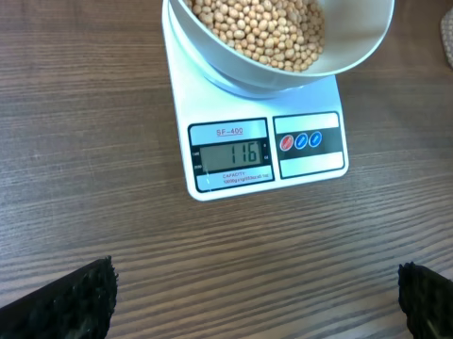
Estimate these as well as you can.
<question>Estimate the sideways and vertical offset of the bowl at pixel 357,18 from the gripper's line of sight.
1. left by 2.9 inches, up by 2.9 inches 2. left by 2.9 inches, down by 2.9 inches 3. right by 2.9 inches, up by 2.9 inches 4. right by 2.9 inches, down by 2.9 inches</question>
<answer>3</answer>
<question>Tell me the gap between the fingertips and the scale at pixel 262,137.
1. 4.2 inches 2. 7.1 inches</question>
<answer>2</answer>
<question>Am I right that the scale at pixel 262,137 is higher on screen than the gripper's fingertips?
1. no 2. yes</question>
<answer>2</answer>
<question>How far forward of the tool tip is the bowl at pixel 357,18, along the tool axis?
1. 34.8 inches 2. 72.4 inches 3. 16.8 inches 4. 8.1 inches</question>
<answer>4</answer>
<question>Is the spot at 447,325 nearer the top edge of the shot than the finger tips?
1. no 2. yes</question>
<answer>1</answer>
